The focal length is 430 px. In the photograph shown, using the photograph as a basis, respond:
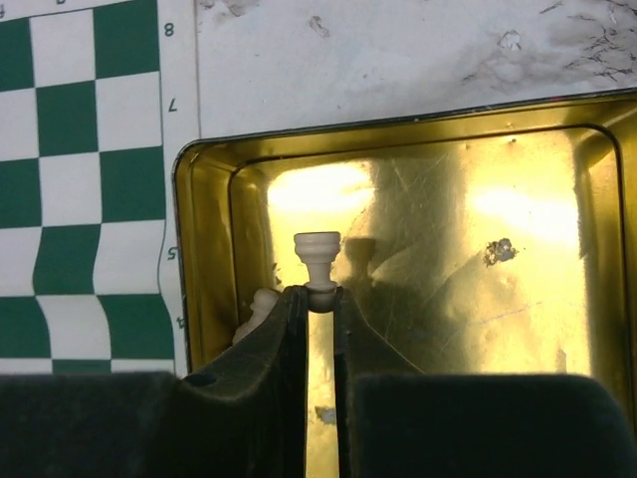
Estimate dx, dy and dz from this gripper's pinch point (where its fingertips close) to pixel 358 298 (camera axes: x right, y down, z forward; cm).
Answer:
(1.7, 0.7, 4.7)

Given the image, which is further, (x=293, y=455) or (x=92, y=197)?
(x=92, y=197)

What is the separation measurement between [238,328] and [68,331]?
10.2cm

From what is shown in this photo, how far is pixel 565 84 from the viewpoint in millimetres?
176

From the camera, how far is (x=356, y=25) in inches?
7.71

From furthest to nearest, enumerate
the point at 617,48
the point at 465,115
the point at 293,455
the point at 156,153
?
the point at 156,153
the point at 617,48
the point at 465,115
the point at 293,455

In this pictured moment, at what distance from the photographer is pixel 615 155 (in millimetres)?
168

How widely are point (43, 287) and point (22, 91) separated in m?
0.106

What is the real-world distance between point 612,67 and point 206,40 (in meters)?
0.182

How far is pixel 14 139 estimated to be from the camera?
0.785ft

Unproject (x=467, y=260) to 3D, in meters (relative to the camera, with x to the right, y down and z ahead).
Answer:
(0.065, 0.009, 0.184)

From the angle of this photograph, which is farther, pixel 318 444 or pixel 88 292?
pixel 88 292

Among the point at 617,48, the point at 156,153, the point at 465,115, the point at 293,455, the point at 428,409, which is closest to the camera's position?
the point at 428,409

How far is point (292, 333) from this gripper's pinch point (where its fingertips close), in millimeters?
49

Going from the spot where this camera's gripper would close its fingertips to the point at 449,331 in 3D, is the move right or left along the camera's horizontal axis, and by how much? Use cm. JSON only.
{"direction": "right", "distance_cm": 5.6}

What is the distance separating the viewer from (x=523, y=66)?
7.08 inches

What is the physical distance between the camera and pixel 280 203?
204 millimetres

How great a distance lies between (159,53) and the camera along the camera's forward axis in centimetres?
21.8

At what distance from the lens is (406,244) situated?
190mm

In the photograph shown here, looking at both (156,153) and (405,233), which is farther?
(156,153)

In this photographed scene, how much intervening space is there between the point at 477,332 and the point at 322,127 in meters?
0.110

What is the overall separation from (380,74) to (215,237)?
0.103 metres

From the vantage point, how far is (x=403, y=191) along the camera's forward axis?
0.623 ft

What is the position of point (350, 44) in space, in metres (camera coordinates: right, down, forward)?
(0.015, -0.089, 0.197)

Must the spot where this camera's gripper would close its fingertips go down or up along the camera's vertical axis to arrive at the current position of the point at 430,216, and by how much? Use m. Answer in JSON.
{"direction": "up", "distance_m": 0.029}

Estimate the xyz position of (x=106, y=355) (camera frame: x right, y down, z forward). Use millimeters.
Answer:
(-111, 61, 229)

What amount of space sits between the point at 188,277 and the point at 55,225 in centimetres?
11.9
